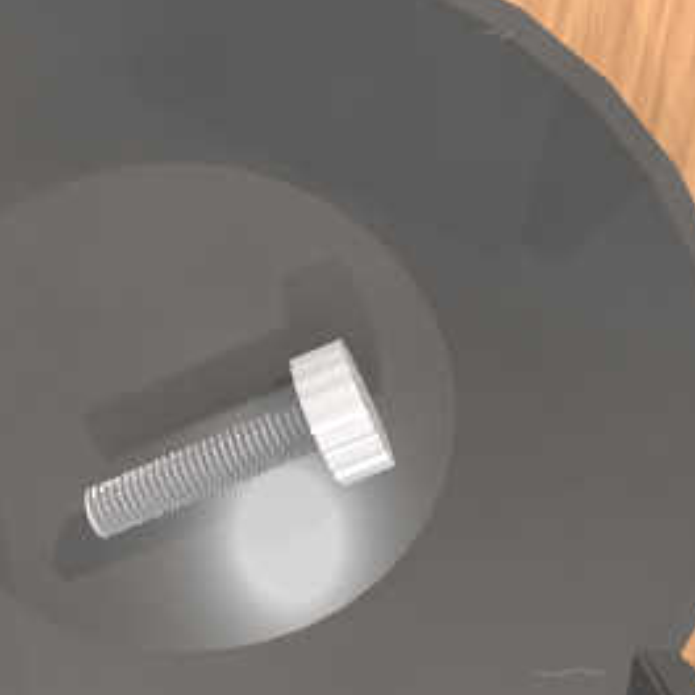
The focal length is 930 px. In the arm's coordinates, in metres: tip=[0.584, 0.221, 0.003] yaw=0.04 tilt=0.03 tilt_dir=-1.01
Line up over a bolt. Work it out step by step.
Bolt: pixel (259, 446)
Where the gripper would land: (172, 423)
Offset right in the picture ≈ 0.013 m
Offset up in the picture ≈ 0.002 m
Picture right, in the arm's axes = (cos(yaw), sin(yaw)) = (cos(0.04), sin(0.04)) = (0.999, 0.040)
Picture up, in the arm's axes = (-sin(yaw), cos(yaw)) = (-0.040, 0.999)
Move = offset right · picture right + offset up · picture up = 0.013 · (0.999, 0.040) + 0.002 · (-0.040, 0.999) = (0.013, 0.003) m
Target = tip + move = (0.584, 0.221) + (0.013, 0.003) = (0.597, 0.224) m
Length of the move = √(0.013² + 0.003²) = 0.013 m
Lined up to begin with (within 0.02 m)? 0.013 < 0.02, so yes
